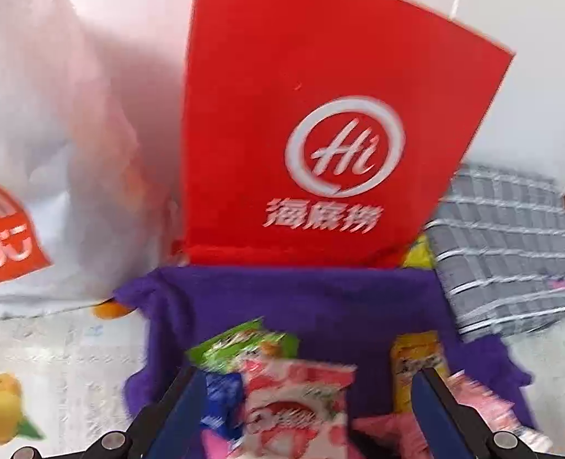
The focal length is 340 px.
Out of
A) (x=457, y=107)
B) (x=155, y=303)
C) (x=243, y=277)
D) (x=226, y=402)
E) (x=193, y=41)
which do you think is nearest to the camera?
(x=193, y=41)

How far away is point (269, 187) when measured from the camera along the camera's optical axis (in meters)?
0.252

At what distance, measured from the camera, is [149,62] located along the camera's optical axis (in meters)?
0.280

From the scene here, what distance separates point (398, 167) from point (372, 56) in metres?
0.097

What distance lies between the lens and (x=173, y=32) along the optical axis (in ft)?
0.875

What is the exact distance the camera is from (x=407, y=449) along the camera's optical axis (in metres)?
0.173

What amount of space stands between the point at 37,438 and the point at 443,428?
279 mm

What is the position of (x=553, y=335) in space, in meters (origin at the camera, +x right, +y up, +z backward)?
(0.386, -0.135, -0.351)

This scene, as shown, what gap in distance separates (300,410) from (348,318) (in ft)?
0.510

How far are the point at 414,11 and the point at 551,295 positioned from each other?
391 millimetres

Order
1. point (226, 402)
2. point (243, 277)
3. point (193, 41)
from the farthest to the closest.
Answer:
point (243, 277) > point (226, 402) > point (193, 41)

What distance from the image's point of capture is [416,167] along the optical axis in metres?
0.258

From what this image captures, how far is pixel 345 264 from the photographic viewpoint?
329 mm

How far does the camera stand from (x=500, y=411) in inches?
8.33

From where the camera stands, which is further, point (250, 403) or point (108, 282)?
point (108, 282)

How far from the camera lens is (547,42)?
30.4 cm

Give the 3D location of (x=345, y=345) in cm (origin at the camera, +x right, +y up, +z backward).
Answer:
(5.7, -10.5, -29.0)

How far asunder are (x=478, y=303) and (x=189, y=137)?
299 millimetres

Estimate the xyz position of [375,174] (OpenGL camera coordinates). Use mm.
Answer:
(71, 44, -255)

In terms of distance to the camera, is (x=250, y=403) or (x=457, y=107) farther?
(x=457, y=107)

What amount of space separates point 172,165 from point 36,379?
254mm

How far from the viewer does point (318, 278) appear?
307 mm

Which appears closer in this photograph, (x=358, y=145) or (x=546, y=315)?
(x=358, y=145)
